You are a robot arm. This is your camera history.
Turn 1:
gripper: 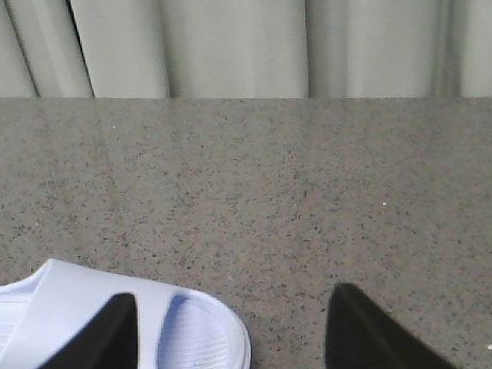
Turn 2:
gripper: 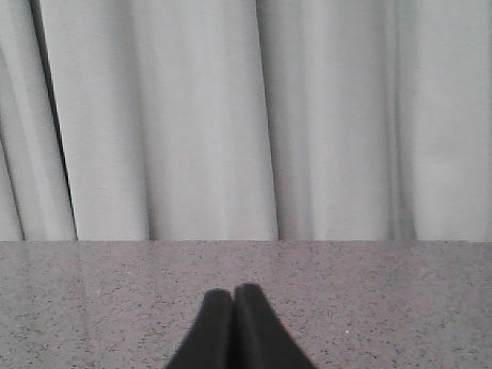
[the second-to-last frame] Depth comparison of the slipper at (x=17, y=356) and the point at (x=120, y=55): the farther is the point at (x=120, y=55).
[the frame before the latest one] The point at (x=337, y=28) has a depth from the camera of 57.4 cm.
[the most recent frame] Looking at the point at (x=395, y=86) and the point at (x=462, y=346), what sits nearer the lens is the point at (x=462, y=346).
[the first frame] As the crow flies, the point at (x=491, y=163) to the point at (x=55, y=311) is 38.5 cm.
